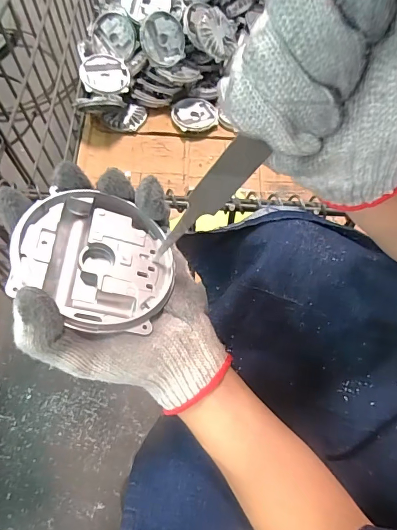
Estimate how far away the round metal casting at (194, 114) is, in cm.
93.4
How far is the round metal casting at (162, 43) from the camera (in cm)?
89.4
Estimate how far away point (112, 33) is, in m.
0.918
